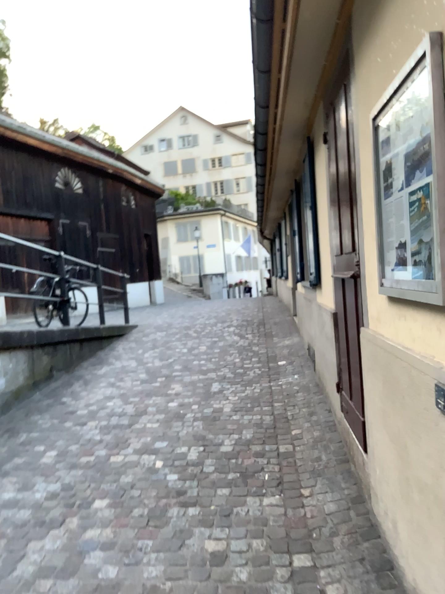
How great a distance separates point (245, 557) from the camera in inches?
91.0

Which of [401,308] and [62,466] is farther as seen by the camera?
[62,466]

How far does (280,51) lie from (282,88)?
21.7 inches

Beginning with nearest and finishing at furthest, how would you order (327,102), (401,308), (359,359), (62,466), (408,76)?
1. (408,76)
2. (401,308)
3. (359,359)
4. (327,102)
5. (62,466)

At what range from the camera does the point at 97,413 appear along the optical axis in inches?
174

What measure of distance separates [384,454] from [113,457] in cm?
202

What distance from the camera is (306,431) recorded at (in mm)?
3691

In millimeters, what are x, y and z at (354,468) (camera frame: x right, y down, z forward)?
(791, 1057, 2963)

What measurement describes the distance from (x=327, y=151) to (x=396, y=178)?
1.60 m

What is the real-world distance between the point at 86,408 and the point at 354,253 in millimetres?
2882

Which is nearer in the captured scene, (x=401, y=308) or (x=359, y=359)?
(x=401, y=308)

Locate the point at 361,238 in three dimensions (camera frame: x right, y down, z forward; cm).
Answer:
(68, -25, 242)

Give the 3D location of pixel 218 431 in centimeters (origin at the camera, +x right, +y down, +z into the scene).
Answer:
(-3, 108, 383)

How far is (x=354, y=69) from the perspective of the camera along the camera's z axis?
2.37 meters

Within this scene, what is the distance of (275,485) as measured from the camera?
9.66ft

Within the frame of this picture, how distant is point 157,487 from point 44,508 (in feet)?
2.14

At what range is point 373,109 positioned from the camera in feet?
6.50

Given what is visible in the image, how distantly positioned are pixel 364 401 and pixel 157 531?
125 centimetres

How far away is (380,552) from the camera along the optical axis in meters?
2.19

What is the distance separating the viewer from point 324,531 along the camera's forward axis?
2.44 m

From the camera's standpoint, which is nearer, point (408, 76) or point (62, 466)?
point (408, 76)

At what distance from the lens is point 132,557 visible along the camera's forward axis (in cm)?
237

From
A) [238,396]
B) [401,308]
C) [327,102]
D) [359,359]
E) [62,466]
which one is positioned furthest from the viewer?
[238,396]
